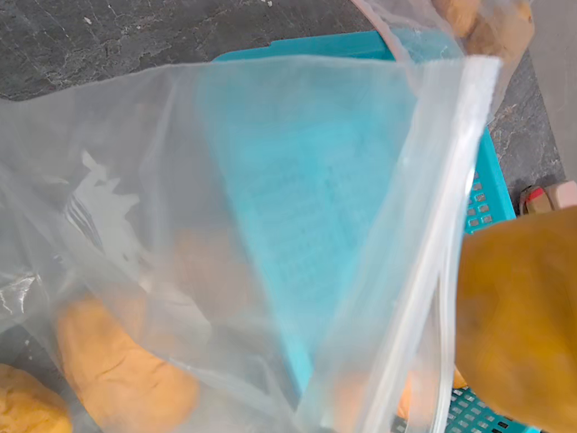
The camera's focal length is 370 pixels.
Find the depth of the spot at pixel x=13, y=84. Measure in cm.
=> 28.3 cm
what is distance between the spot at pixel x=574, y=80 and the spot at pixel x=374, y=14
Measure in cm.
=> 53.1 cm
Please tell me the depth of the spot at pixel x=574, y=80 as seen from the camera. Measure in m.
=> 0.621 m
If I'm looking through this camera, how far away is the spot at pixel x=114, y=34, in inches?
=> 12.6 in
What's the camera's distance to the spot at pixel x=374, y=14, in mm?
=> 307 mm
